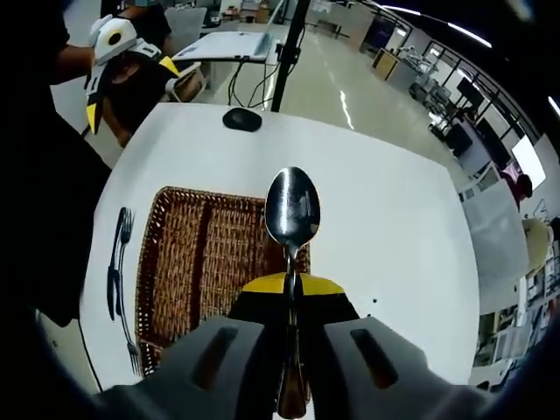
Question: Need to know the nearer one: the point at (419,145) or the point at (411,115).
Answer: point at (419,145)

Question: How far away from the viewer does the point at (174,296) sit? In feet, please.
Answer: 0.7

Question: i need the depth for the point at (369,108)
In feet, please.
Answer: 7.7

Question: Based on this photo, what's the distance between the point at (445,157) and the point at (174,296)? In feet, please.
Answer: 12.7

